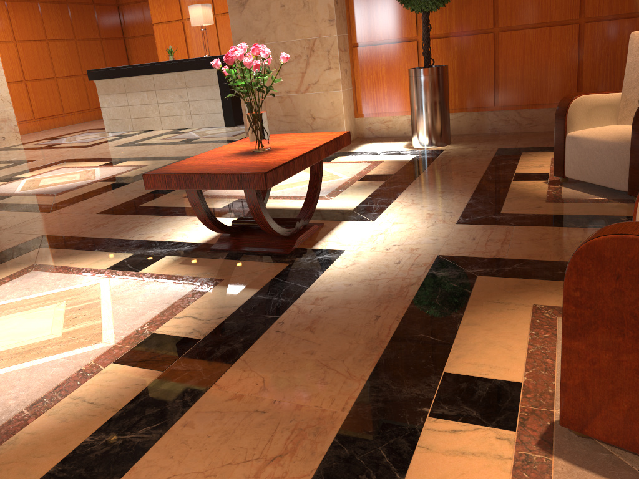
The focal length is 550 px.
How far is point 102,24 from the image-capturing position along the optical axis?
530 inches

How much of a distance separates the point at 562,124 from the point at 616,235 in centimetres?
274

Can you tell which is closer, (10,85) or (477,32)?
(477,32)

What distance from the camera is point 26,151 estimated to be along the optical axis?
873cm

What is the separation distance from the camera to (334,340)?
2.09 m

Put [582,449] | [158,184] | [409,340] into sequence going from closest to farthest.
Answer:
[582,449] < [409,340] < [158,184]

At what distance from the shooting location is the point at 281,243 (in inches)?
124

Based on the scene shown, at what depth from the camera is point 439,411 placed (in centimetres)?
162

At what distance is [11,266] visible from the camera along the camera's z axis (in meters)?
3.33

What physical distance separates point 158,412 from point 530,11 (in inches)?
209

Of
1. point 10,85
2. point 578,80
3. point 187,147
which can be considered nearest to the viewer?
point 578,80

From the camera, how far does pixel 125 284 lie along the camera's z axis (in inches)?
112

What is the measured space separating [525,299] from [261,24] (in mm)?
5046

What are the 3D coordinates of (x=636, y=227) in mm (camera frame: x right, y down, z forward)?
(708, 24, 1234)

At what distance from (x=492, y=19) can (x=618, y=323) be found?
507 centimetres

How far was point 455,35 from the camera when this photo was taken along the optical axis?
5.88 meters

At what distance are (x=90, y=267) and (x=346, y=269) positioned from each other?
1.50 meters

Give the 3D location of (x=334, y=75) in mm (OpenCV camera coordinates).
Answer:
(164, -1585, 6185)

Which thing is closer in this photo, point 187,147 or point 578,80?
point 578,80

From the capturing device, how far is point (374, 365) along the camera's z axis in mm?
1895

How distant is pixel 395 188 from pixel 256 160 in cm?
159

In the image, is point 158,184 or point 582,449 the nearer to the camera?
point 582,449

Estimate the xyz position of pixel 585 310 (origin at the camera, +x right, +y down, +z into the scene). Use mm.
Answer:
(633, 223, 1318)
